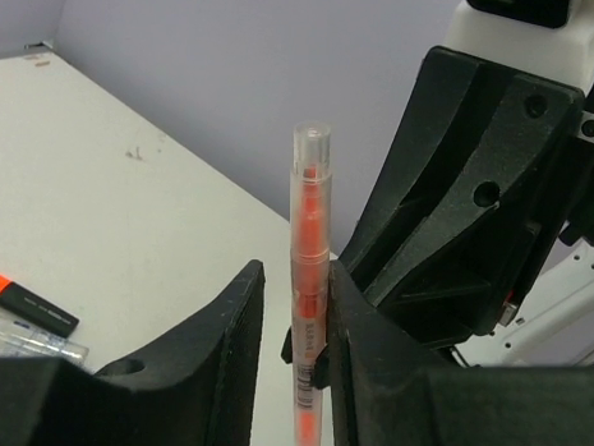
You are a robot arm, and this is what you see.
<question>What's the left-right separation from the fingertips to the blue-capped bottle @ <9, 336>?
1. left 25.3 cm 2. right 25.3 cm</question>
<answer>1.</answer>
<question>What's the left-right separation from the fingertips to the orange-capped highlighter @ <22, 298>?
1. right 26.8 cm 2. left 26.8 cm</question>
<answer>2.</answer>
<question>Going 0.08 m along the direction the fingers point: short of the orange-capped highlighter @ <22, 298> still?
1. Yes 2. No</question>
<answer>1.</answer>
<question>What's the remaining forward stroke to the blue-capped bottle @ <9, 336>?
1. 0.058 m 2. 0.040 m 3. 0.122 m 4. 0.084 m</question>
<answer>3.</answer>
